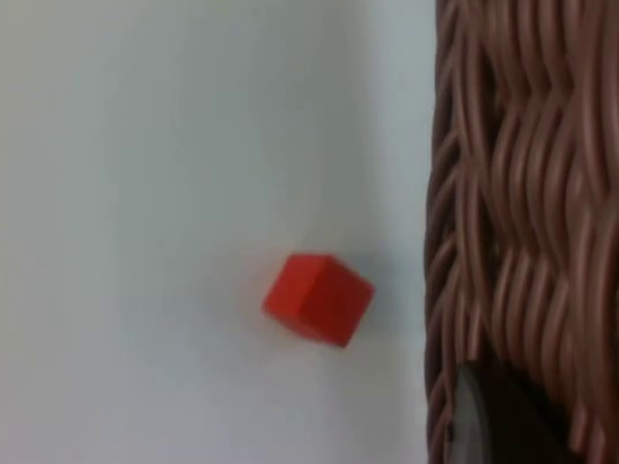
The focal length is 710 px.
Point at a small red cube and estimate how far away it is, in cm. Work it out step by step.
Pixel: (318, 299)
Edge pixels: (278, 273), (359, 321)
Apparent size = √((359 - 278)² + (321 - 273)²) = 94 px
Actual size ≈ 4.3 cm
Distance from the camera = focal length × actual size / apparent size = 710 × 4.3 / 94 = 32.5 cm
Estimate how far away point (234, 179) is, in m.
0.319
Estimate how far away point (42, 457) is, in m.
0.272
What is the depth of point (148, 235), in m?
0.298
